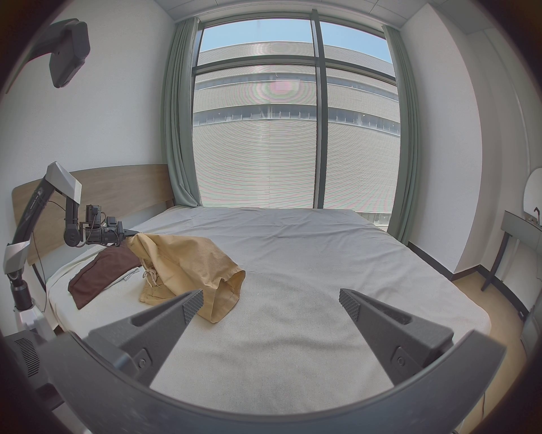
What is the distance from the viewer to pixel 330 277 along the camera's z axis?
49.2 cm

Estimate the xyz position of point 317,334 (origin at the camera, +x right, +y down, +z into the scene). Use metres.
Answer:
(0.113, 0.283, 0.285)

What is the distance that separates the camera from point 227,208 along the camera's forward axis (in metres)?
1.442

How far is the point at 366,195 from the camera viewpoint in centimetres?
141.4

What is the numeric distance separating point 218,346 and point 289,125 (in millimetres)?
1689

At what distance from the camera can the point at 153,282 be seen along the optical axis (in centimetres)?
40.5

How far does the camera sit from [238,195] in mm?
1560

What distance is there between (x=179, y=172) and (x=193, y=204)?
363mm

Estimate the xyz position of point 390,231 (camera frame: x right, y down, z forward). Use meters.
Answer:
(1.367, 0.162, 1.383)

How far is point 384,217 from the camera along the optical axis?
4.785 ft

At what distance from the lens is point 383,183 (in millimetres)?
1355

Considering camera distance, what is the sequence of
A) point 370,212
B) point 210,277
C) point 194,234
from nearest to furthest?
point 210,277 → point 194,234 → point 370,212

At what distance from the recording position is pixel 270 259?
2.006 feet

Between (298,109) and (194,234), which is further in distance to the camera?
(298,109)

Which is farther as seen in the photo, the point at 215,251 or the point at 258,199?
the point at 258,199

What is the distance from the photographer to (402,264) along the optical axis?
506mm

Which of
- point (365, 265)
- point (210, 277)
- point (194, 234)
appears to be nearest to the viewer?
point (210, 277)

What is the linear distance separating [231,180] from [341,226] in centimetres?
116.2

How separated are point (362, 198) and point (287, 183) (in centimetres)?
83.1

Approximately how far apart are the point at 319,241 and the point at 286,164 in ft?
3.235

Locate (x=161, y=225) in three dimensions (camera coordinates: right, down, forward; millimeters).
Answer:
(-811, 60, 939)

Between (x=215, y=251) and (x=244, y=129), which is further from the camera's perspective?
(x=244, y=129)

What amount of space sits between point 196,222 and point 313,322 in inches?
39.28
